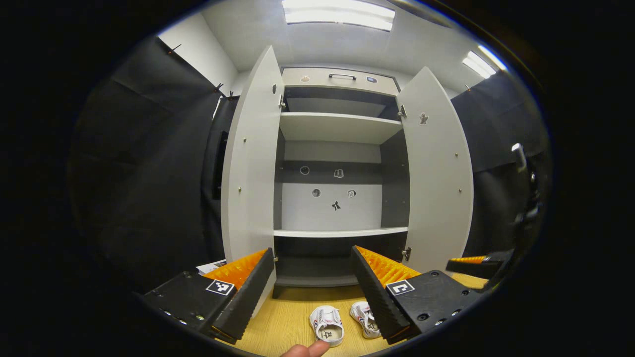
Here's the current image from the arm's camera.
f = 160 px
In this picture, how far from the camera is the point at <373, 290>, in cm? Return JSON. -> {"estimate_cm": 7.6}
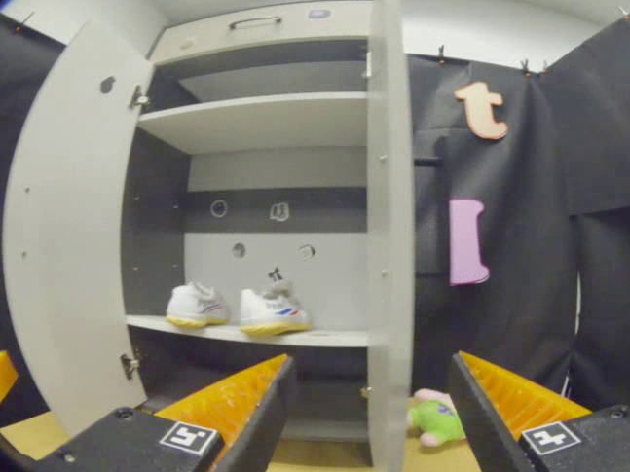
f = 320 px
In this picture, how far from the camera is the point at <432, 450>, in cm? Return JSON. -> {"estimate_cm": 51.8}
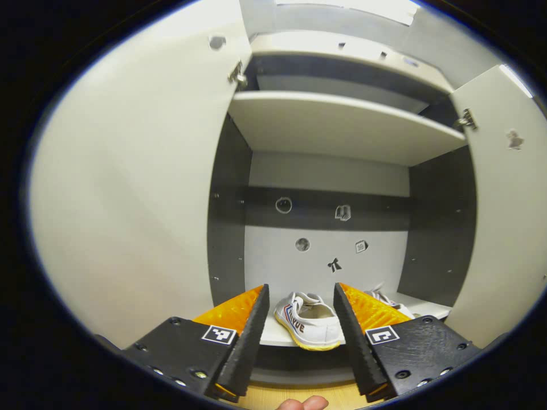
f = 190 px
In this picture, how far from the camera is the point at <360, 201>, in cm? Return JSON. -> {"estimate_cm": 44.7}
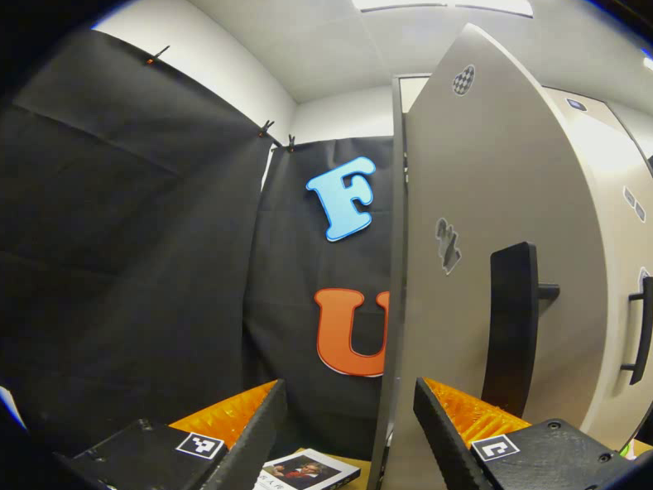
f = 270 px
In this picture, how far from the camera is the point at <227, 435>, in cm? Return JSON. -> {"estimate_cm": 7.4}
